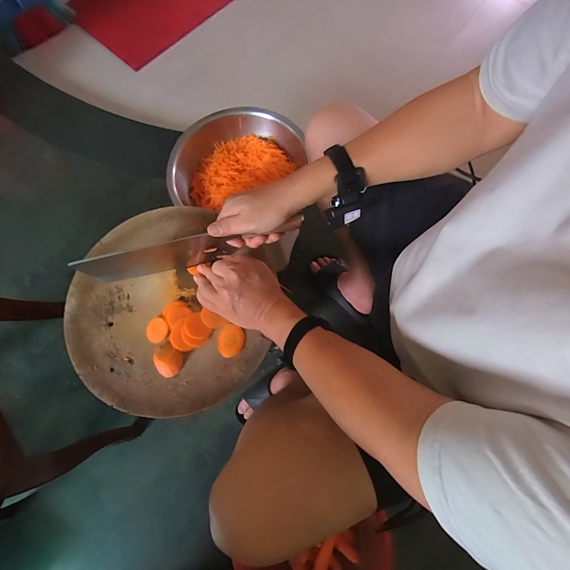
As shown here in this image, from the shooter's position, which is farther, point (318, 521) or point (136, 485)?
point (136, 485)

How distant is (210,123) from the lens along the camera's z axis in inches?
28.22

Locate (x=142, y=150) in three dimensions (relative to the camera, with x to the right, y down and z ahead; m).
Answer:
(-0.523, -0.496, 1.039)

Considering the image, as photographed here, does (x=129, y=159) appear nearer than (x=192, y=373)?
No

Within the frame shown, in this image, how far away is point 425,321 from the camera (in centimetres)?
28.6

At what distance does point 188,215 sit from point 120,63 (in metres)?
1.29

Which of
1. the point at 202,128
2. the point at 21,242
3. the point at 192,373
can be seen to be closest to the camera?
the point at 192,373

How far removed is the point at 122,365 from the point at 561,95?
591mm

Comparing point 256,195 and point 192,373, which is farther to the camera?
point 192,373

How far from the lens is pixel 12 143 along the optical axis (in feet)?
3.53

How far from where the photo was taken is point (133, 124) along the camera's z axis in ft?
3.43

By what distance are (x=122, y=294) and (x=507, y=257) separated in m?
0.51

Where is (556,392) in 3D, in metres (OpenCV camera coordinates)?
(0.171, 0.068, 0.179)

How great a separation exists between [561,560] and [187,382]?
40.9 centimetres

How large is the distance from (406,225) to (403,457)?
0.40 metres

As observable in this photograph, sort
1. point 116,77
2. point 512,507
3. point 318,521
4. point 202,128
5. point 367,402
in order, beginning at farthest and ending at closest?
point 116,77, point 202,128, point 318,521, point 367,402, point 512,507

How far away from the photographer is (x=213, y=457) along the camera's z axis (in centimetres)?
77.3

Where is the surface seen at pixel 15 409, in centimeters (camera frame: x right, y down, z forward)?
(-77.6, 36.0, 81.5)

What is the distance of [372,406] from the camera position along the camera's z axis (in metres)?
0.25

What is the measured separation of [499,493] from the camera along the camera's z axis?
0.16 meters

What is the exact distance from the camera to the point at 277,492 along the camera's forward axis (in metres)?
0.33

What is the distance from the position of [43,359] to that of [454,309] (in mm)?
1072

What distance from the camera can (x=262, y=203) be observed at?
1.156ft
